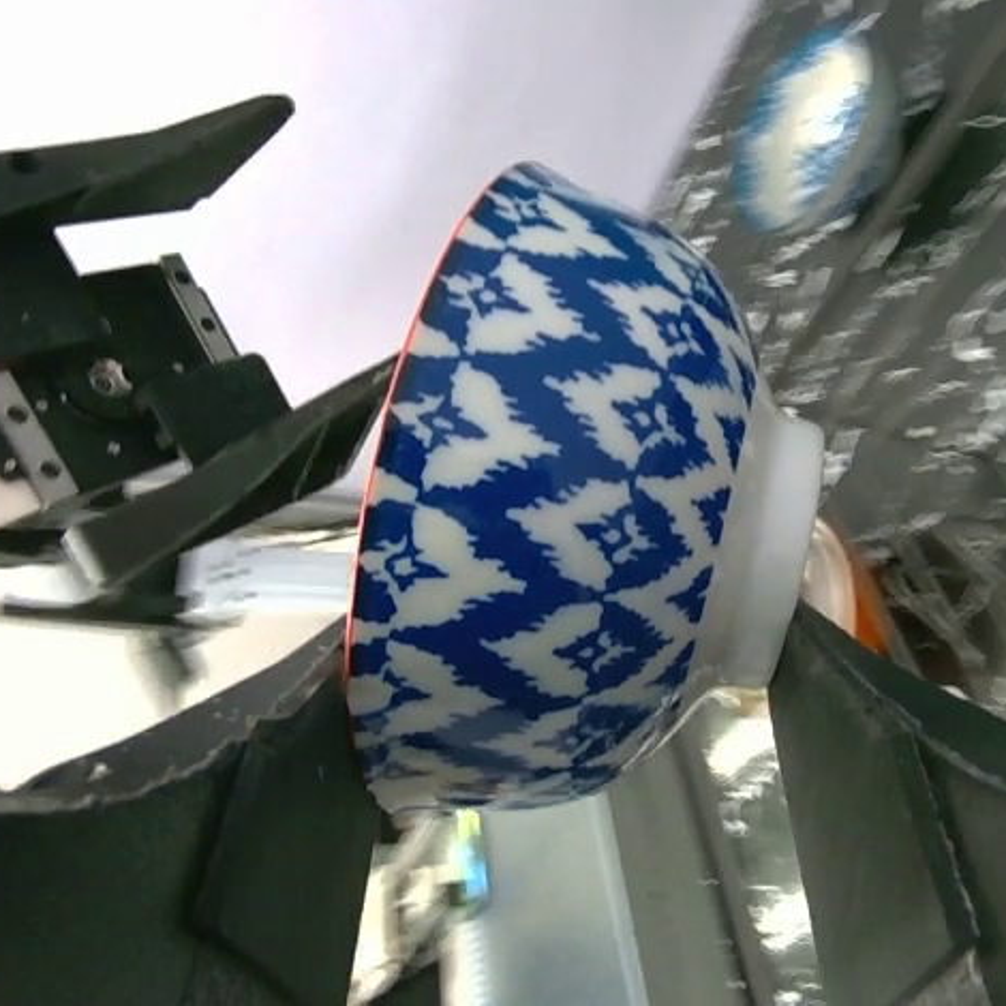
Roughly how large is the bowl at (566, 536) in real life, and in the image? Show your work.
Actual size ≈ 9.2 cm
Edge pixels: (528, 808), (649, 221)
Size in pixels = sqrt((649 - 528)^2 + (808 - 221)^2) = 599 px
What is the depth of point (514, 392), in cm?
10.2
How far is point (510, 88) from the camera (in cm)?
68.5
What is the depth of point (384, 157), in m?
0.711
